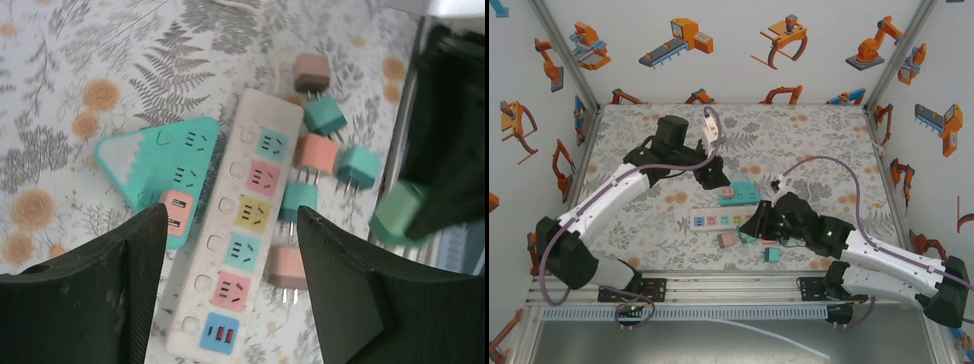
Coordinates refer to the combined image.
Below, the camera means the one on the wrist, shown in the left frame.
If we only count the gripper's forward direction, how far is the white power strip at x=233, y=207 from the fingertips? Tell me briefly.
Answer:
11.0 centimetres or so.
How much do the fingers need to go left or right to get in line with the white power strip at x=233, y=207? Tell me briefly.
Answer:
Around 0.3 centimetres to the right.
